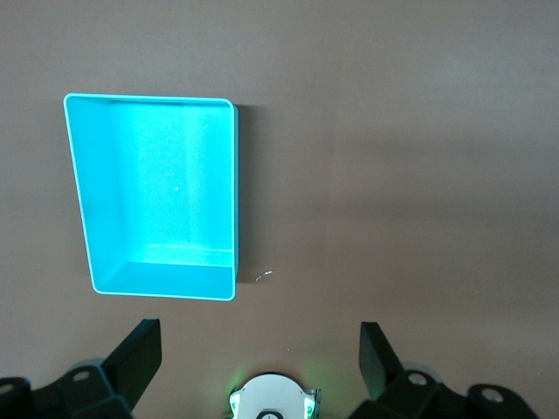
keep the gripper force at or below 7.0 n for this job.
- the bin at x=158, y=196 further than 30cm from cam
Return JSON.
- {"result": true}
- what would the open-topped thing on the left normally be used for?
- holding or storing things
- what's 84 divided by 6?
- it's 14
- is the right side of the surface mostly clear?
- yes, it's mostly clear
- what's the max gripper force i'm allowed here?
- the gripper force limit is 7.0 n.
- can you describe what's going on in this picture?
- a bright blue, open-topped bin sits on a plain brownish-grey surface, with a tiny shiny squiggle near its lower right corner. two black gripper fingers and a white rounded part with greenish lights show along the bottom edge.
